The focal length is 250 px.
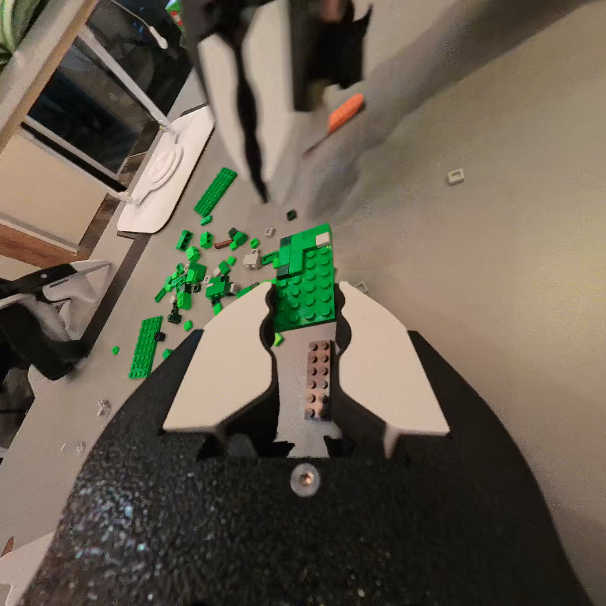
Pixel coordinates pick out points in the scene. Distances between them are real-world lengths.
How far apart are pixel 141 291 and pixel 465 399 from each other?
0.356 metres

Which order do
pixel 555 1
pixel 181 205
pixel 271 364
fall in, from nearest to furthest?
pixel 271 364, pixel 555 1, pixel 181 205

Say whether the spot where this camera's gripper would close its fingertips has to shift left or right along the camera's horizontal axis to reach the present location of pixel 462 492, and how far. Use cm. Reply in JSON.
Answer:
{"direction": "right", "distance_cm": 3.1}

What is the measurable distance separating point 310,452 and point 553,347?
0.434 feet

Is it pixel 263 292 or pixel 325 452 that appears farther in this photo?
pixel 325 452

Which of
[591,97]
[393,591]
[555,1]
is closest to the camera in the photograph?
[393,591]

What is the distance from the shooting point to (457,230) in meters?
0.150

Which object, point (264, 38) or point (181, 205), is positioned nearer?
point (264, 38)

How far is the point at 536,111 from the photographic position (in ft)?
0.490

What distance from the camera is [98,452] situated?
0.187ft

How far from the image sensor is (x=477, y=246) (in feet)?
0.465

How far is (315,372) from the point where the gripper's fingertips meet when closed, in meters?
0.055

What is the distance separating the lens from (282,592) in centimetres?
3.7

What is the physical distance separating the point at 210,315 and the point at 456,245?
0.203 metres

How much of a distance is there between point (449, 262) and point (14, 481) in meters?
0.598

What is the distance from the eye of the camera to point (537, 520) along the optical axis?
0.048 meters

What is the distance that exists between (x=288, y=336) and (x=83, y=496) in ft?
0.460

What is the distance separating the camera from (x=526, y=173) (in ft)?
0.463

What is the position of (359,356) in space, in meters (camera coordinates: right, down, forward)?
(0.019, 0.017, 0.083)

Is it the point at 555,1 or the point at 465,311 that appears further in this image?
the point at 555,1

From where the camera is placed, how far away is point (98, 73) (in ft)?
8.652

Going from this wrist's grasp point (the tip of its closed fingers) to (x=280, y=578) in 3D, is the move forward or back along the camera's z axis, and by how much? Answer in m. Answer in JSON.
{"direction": "back", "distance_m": 0.106}

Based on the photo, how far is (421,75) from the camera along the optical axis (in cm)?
20.3

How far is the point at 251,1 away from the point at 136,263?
1.061 ft

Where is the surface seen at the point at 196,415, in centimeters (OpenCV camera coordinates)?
(-2.7, 2.9, 6.5)

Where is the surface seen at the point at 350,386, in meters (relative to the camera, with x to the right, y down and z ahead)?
(0.014, 0.024, 0.073)

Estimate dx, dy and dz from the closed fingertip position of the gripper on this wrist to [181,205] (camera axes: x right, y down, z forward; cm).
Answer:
(-16.6, -12.3, 20.0)
